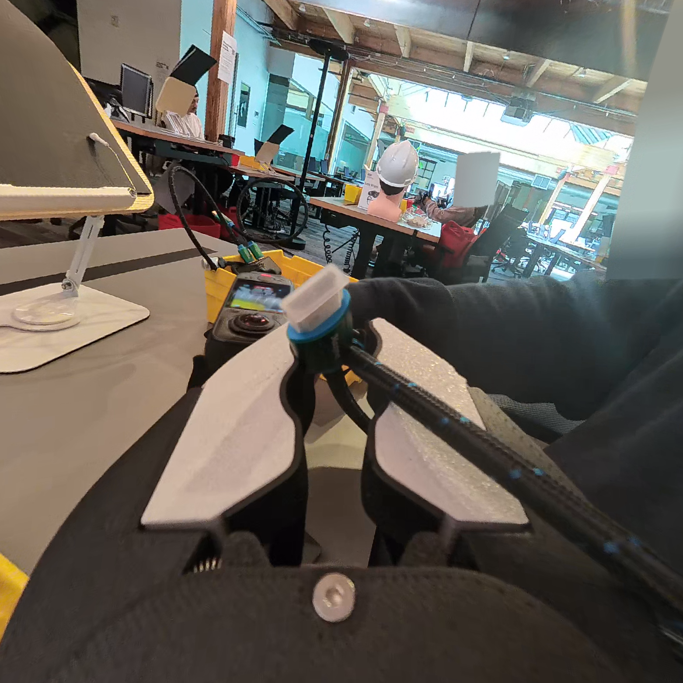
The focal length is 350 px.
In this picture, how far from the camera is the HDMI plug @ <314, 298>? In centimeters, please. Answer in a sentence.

The depth of the HDMI plug @ <314, 298> is 8.9 cm.

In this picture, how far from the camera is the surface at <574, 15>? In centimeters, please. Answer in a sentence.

The depth of the surface at <574, 15> is 330.6 cm.

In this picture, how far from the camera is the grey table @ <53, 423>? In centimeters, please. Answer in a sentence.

The depth of the grey table @ <53, 423> is 32.9 cm.

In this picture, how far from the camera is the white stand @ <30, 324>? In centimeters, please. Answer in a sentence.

The depth of the white stand @ <30, 324> is 44.1 cm.

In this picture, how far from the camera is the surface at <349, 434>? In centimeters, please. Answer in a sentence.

The depth of the surface at <349, 434> is 42.7 cm.

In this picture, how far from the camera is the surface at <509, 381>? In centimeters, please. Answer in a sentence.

The depth of the surface at <509, 381> is 38.3 cm.

